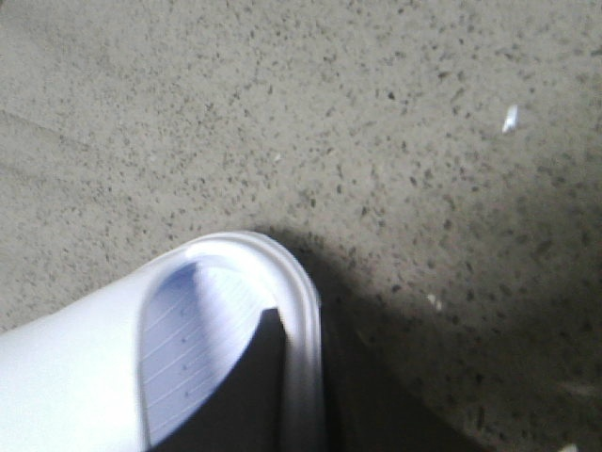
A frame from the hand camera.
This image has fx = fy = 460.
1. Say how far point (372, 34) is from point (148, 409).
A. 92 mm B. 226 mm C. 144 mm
C.
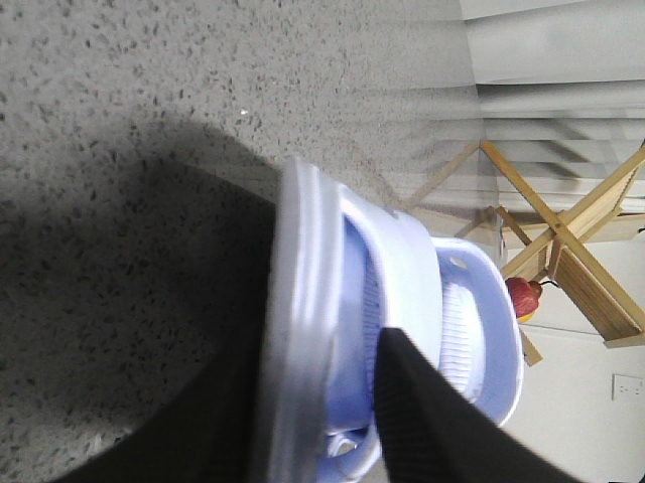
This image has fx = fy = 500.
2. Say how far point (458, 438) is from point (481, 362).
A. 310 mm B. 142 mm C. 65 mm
B.
